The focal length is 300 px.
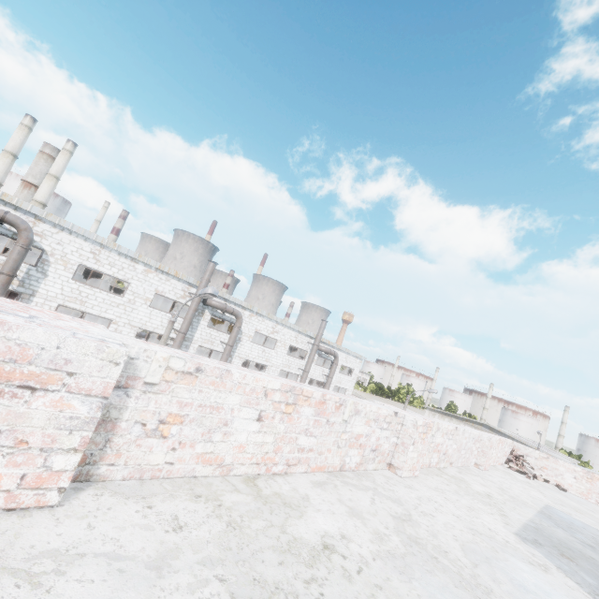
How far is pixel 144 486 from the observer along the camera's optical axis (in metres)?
1.87

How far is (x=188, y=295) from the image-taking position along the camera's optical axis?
2186cm

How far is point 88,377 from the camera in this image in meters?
1.47

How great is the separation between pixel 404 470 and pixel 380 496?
1166 millimetres

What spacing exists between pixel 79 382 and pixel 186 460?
1.02m

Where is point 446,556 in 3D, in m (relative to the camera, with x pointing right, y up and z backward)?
(1.19, -2.08, -2.42)

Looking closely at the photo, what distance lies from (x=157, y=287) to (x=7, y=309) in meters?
20.6

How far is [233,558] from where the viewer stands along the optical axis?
1561 millimetres

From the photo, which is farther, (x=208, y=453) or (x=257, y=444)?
(x=257, y=444)

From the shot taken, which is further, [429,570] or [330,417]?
[330,417]

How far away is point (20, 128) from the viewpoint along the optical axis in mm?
57844

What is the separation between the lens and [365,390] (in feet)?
261

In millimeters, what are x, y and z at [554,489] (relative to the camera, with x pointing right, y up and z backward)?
(7158, -5346, -8406)

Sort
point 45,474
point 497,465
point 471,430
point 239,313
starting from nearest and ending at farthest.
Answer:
point 45,474 < point 471,430 < point 497,465 < point 239,313

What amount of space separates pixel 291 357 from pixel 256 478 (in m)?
27.5

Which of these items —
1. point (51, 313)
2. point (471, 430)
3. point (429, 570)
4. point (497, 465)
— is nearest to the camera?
point (51, 313)

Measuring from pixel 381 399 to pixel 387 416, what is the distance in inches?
2634

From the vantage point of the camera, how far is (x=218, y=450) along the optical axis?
89.6 inches

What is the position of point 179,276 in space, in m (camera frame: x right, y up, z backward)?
(-8.41, 1.60, -20.95)

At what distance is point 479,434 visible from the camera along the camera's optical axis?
7.19 meters

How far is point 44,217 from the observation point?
15.8m

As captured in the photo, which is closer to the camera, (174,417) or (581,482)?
(174,417)

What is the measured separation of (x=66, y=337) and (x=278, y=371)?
28179 millimetres
